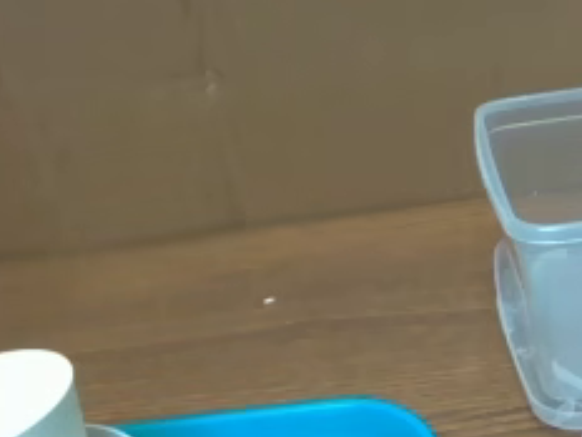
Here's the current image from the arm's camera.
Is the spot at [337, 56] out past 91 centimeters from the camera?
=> No
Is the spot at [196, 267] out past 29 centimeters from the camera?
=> Yes
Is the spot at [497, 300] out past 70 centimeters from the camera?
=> No
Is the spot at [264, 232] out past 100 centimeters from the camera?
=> No
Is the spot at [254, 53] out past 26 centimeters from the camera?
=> Yes
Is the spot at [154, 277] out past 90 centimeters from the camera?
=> No
